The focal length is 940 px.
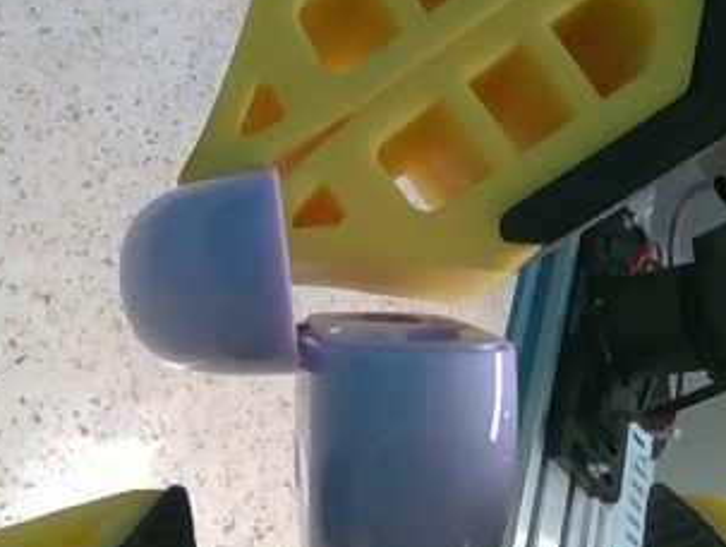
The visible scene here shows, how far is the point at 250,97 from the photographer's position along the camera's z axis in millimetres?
108

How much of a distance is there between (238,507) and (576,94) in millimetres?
271

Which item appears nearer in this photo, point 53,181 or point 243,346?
point 243,346

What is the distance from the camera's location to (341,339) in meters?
0.088

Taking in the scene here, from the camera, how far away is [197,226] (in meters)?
0.088

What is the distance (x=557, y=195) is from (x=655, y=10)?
0.074ft

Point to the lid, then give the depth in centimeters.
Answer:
[204,272], 8.8 centimeters

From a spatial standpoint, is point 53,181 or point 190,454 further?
point 190,454

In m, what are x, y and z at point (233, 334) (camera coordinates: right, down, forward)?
(-0.012, 0.006, 0.089)

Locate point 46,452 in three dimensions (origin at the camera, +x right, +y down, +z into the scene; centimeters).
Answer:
(-9.5, 5.3, 29.1)

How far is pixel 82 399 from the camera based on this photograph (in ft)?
0.994

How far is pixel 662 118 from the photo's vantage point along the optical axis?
98 mm

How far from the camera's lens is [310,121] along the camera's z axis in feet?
0.347

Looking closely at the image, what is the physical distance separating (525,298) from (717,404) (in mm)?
274

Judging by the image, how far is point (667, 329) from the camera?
1.696 feet

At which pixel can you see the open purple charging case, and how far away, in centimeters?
[396, 452], 8.8 centimeters

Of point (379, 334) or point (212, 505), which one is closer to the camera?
point (379, 334)

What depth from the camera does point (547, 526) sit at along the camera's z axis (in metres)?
0.488
